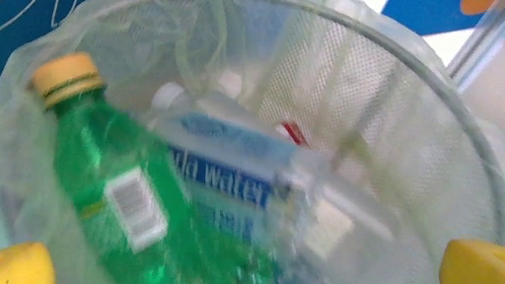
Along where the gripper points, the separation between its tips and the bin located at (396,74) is 199 mm.
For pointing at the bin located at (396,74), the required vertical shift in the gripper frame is down.
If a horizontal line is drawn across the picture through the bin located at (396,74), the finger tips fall below it.
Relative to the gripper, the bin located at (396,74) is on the right.
